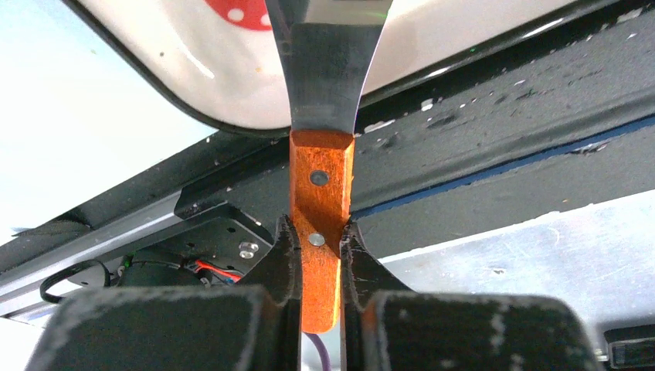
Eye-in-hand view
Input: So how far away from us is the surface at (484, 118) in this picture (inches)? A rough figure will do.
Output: approx. 6 inches
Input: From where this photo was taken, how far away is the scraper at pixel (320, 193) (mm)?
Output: approx. 120 millimeters
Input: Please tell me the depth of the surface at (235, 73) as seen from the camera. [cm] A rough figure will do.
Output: approx. 14 centimeters
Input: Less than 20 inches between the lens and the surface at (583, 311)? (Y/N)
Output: Y
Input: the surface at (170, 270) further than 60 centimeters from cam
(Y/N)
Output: N
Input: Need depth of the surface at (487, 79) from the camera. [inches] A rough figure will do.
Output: approx. 6 inches
